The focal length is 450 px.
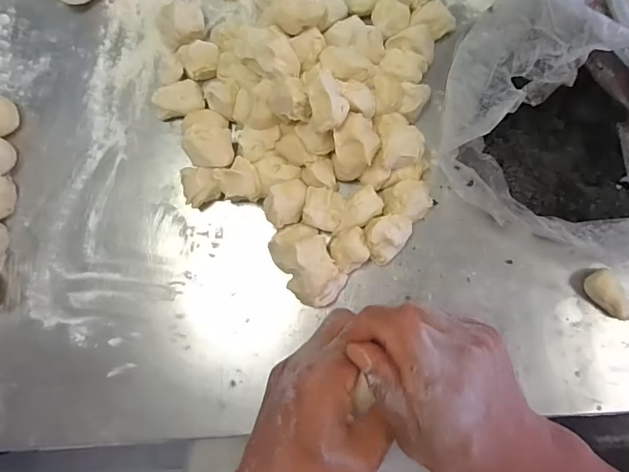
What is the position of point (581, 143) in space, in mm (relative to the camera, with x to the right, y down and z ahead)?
(263, -91, 419)

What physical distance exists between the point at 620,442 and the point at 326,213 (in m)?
1.309

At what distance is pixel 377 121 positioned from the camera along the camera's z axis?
0.442 m

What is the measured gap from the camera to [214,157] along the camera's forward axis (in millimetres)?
442

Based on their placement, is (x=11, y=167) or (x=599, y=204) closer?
(x=599, y=204)

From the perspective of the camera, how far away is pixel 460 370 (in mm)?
254

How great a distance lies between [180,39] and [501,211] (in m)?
0.378

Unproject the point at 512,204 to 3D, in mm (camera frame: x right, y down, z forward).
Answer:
(188, -31, 412)

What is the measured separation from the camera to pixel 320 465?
0.272m

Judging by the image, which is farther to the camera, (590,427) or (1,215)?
(590,427)

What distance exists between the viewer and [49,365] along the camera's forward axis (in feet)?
1.490

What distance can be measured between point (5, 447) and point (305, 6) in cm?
50.9

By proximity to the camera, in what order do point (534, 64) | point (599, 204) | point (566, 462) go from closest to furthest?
1. point (566, 462)
2. point (534, 64)
3. point (599, 204)

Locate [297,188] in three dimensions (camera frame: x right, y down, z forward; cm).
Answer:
(-1.6, -4.9, 44.1)

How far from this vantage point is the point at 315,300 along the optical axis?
424 millimetres

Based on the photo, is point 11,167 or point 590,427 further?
point 590,427

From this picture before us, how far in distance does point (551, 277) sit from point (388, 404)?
0.844 feet

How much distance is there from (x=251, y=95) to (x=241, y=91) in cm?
1.5

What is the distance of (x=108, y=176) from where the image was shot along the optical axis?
0.482 metres

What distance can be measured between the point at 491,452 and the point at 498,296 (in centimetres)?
21.1

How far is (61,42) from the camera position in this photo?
1.652ft

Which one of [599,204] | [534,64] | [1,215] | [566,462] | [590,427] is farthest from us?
[590,427]

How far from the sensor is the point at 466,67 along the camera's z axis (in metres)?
0.397
